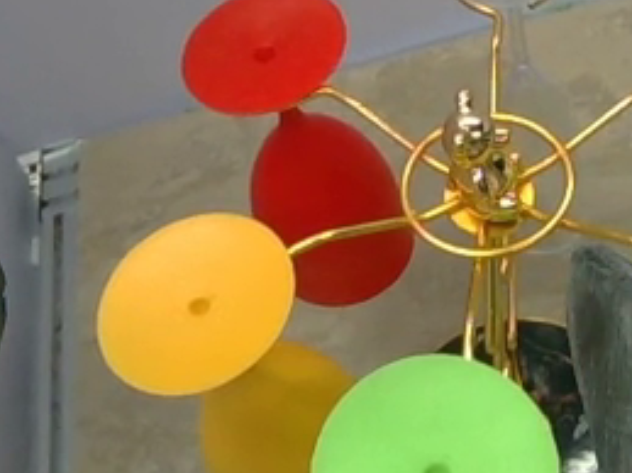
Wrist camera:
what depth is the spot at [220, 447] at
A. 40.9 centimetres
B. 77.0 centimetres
A. 40.9 centimetres
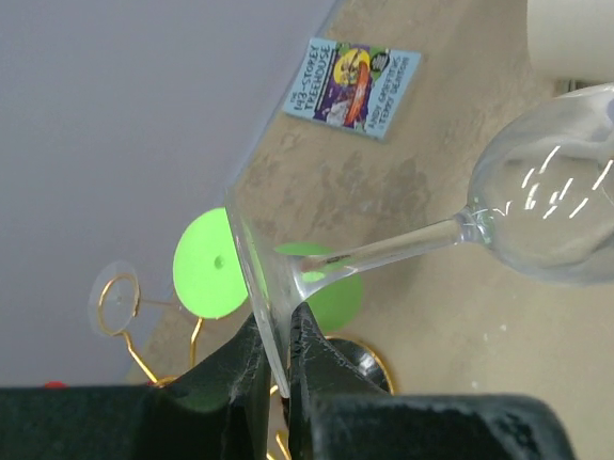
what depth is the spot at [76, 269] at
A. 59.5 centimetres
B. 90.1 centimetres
A. 59.5 centimetres
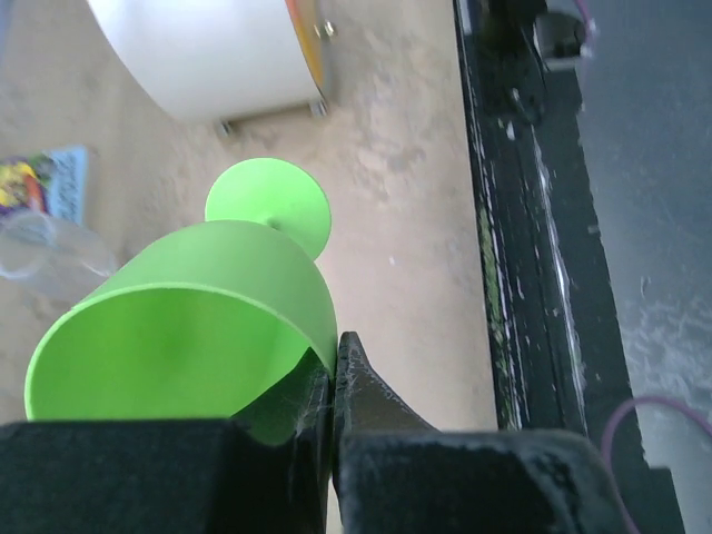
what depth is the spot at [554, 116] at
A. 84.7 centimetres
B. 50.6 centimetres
B. 50.6 centimetres
